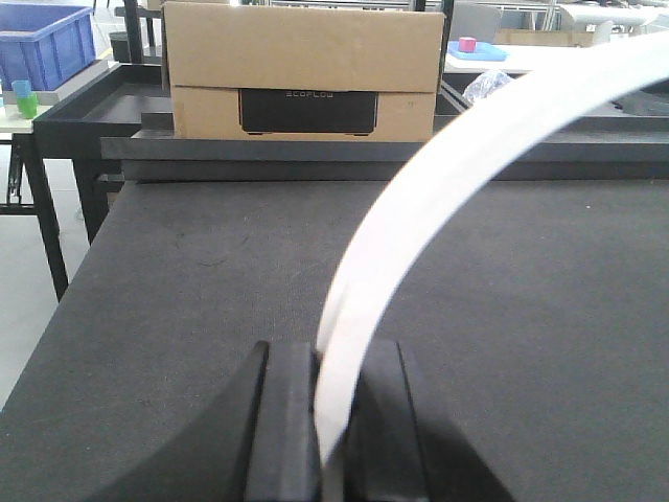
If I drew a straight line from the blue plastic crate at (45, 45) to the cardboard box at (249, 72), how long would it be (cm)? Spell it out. Eighty centimetres.
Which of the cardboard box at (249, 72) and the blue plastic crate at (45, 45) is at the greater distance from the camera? The blue plastic crate.
